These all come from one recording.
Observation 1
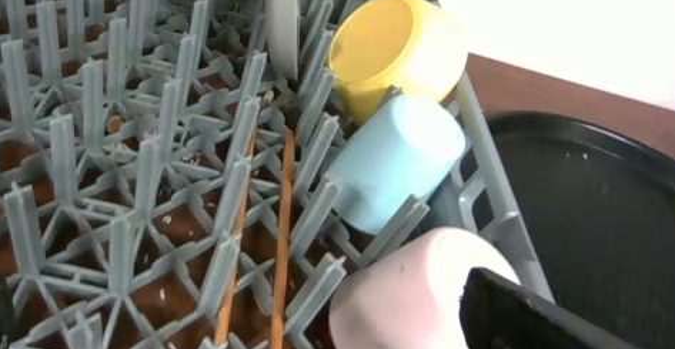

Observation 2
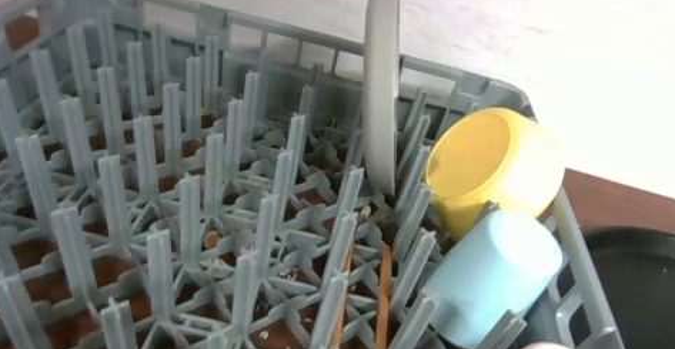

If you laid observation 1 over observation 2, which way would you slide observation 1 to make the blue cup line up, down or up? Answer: Down.
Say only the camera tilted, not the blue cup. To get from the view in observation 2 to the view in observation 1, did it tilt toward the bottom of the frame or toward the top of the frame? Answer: Toward the bottom of the frame.
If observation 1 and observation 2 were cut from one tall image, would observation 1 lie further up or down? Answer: Down.
